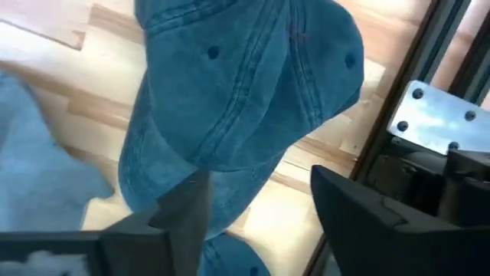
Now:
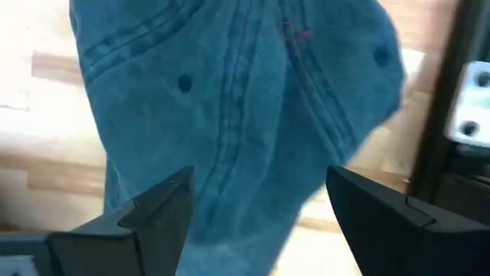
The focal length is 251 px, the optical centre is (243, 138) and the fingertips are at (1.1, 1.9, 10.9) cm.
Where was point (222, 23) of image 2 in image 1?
[251, 15]
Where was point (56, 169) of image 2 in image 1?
[91, 100]
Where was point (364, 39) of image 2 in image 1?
[341, 46]
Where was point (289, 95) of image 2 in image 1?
[284, 74]
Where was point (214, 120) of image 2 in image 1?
[231, 81]
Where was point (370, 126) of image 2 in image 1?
[334, 107]
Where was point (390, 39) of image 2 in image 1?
[358, 50]
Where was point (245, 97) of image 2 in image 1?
[256, 69]
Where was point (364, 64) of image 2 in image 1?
[338, 64]
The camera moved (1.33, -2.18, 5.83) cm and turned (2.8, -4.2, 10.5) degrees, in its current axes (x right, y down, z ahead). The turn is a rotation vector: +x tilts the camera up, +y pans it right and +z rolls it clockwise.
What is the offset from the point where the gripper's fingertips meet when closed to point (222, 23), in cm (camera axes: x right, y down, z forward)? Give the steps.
In image 1: (251, 15)
Lens distortion: small
Without the rotation = (251, 15) rotated by (-2.8, 4.2, -10.5) degrees = (248, 29)
Parallax in x = 248 - 222 = 26 px
Pixels from centre = 248 - 243 = 5 px
Depth = (focal length · move right - pixels from centre · move ahead) / parallax = (251 · 1.33 - 5 · 5.83) / 26 = (333.83 - 29.15) / 26 = 304.68 / 26 = 11.7 cm
Right of the camera = (x - centre x) · depth / focal length = (222 - 243) · 11.7 / 251 = -1.0 cm
Down from the camera = (y - centre y) · depth / focal length = (23 - 138) · 11.7 / 251 = -5.4 cm
Offset = (right, down, depth) - fingertips = (-1.0, -5.4, 11.7) - (1.1, 1.9, 10.9) = (-2.1, -7.3, 0.8) cm
Between the fingers? no
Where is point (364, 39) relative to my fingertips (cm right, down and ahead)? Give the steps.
In image 1: (341, 46)
Lens distortion: small
Without the rotation = (341, 46) rotated by (-2.8, 4.2, -10.5) degrees = (343, 39)
Parallax in x = 343 - 364 = -21 px
Pixels from centre = 343 - 243 = 100 px
Depth = (focal length · move right - pixels from centre · move ahead) / parallax = (251 · 1.33 - 100 · 5.83) / (-21) = (333.83 - 583) / (-21) = -249.17 / (-21) = 11.9 cm
Right of the camera = (x - centre x) · depth / focal length = (364 - 243) · 11.9 / 251 = 5.7 cm
Down from the camera = (y - centre y) · depth / focal length = (39 - 138) · 11.9 / 251 = -4.7 cm
Offset = (right, down, depth) - fingertips = (5.7, -4.7, 11.9) - (1.1, 1.9, 10.9) = (4.6, -6.6, 1.0) cm
Between the fingers? no
